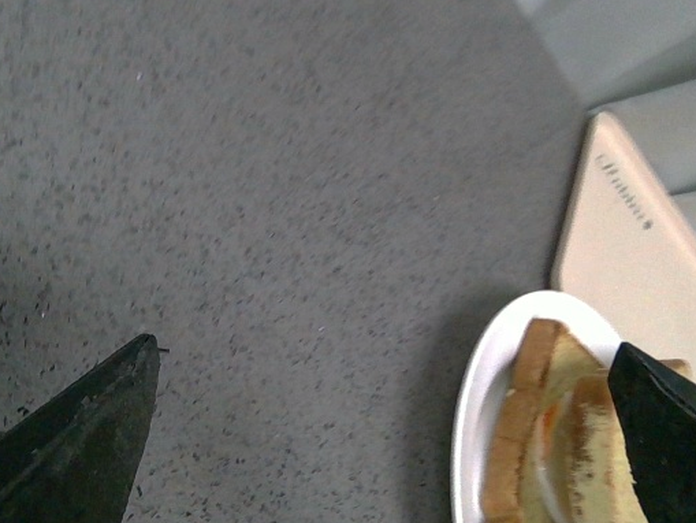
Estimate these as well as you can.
What's the depth of pixel [315, 520] in this frame?
0.228 m.

What's the z-distance of pixel [420, 430] from the camera?
0.280 m.

Depth estimate for pixel [207, 249], please.
0.229 m.

Is pixel [404, 190] at a shallower depth than pixel [152, 382]? True or false?
False.

For the log: distance between pixel [420, 430] and pixel [315, 520]?
0.076 m.

Compared to pixel [175, 370], how much farther from the lens is pixel [693, 266]?
0.406 m.

I'd like to know the distance between pixel [175, 370] and pixel [152, 382].
0.116 m.

